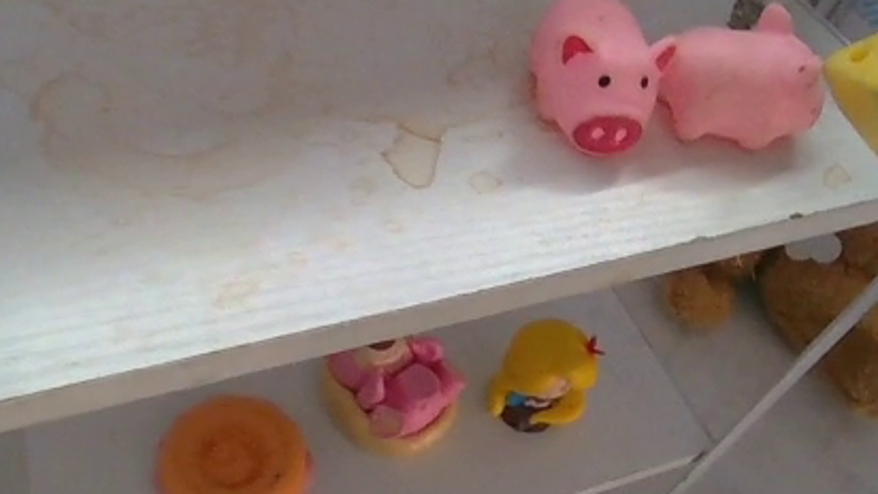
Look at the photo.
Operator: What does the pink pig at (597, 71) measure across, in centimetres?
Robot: Best guess: 3.9 centimetres.
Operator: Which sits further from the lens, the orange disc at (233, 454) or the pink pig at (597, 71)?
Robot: The more distant is the orange disc.
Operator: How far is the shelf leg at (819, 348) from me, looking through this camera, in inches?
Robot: That's 12.0 inches.
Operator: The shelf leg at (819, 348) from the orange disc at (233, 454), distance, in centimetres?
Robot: approx 22.3 centimetres
